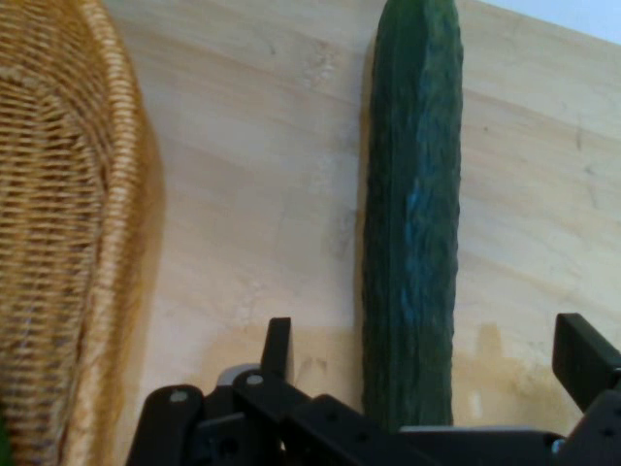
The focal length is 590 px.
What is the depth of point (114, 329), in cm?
19.4
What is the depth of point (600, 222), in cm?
25.6
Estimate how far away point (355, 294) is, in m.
0.260
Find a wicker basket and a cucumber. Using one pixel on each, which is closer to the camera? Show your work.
Wicker basket: pixel (72, 121), depth ~ 28.7 cm
Cucumber: pixel (414, 155), depth ~ 23.2 cm
Depths: 23.2 < 28.7
Closer to the camera: cucumber
